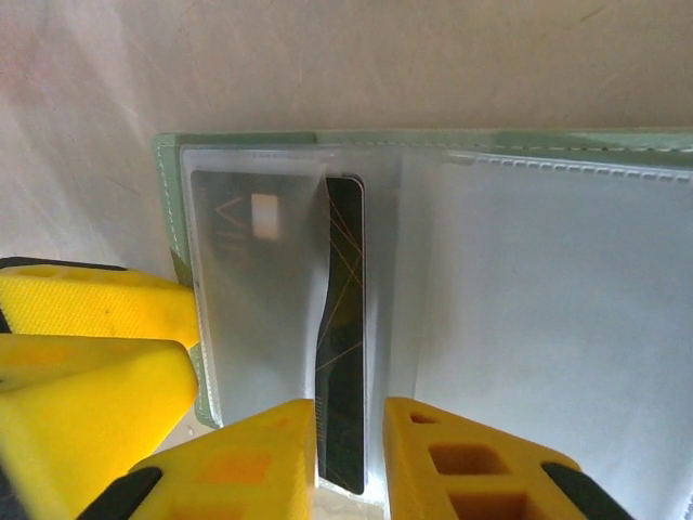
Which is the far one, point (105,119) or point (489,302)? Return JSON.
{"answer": "point (105,119)"}

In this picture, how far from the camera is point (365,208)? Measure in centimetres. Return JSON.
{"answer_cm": 9.1}

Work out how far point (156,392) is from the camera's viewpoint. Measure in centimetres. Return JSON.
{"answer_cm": 8.9}

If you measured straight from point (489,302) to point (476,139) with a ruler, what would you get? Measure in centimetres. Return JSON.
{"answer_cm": 3.3}

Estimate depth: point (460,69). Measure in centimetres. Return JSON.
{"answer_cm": 8.5}

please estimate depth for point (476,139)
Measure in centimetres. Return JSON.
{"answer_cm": 8.6}

